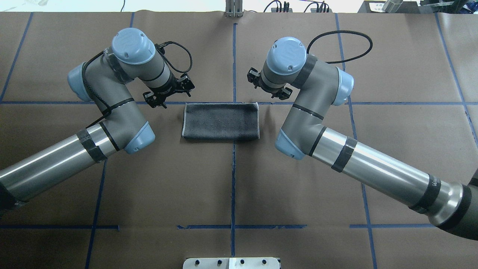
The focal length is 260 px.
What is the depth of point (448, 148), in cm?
85.0
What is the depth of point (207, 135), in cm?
83.9
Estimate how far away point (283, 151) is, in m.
0.57
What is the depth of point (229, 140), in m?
0.84
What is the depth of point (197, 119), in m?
0.86
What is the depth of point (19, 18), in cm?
102.4
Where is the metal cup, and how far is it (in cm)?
(391, 6), 107.9 cm
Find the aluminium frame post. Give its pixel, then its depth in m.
(233, 8), 0.991 m
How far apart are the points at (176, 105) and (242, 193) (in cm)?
36.9
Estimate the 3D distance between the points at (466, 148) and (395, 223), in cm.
36.5
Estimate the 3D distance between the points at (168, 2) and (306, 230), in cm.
111.7
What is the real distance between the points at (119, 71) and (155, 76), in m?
0.09
